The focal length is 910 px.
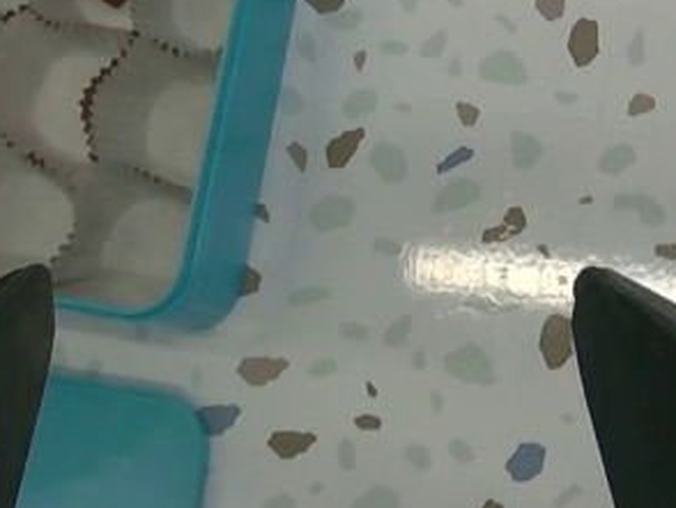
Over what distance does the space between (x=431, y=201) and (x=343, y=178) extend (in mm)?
37

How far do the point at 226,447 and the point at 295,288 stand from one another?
0.224ft

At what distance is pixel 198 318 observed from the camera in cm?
35.2

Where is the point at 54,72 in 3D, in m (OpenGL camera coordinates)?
(-0.127, 0.081, -0.397)

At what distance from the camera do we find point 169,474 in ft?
1.199

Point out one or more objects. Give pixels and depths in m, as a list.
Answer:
- tin [258, 109]: 0.360 m

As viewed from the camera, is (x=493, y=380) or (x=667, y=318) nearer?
(x=667, y=318)

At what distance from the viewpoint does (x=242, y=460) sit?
36.2cm

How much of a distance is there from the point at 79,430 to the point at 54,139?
124 millimetres

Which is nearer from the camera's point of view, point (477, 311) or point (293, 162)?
point (477, 311)

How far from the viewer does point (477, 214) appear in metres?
0.357

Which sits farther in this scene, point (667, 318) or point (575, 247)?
point (575, 247)

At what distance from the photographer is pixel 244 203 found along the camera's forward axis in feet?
1.182

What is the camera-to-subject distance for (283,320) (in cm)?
36.7

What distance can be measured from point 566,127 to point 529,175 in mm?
24

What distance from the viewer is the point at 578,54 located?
35.8 centimetres

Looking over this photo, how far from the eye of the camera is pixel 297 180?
0.375 meters

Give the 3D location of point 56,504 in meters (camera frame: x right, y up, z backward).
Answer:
(-0.115, -0.102, -0.375)
